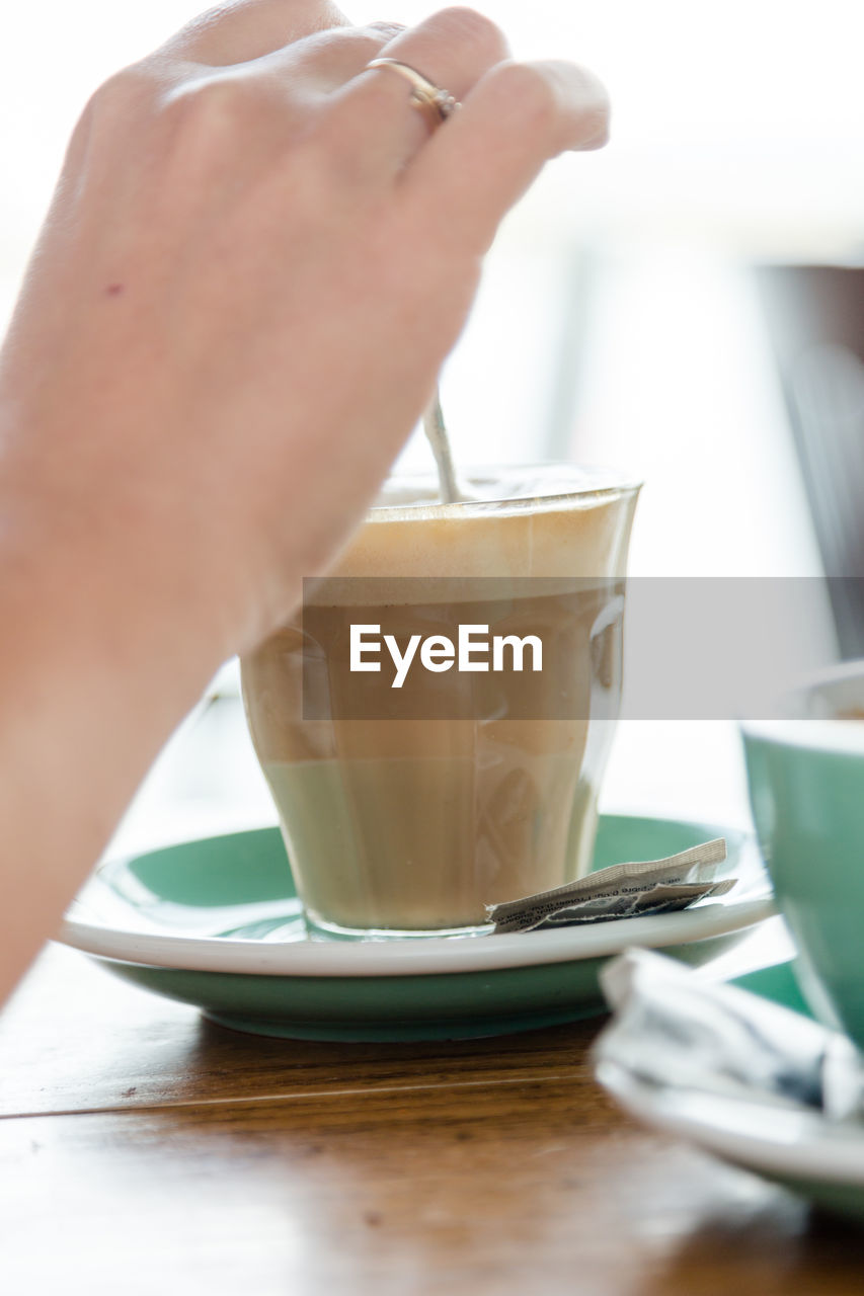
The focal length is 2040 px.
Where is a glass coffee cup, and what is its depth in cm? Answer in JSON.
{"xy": [452, 713], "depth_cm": 44.9}
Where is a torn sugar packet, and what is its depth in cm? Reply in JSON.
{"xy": [619, 892], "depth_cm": 39.9}
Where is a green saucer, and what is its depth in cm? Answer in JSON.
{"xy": [359, 996], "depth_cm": 38.5}
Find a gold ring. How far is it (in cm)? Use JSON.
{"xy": [421, 91], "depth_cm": 38.9}
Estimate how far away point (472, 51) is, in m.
0.40
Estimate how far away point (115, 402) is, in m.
0.36
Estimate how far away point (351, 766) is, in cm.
45.5
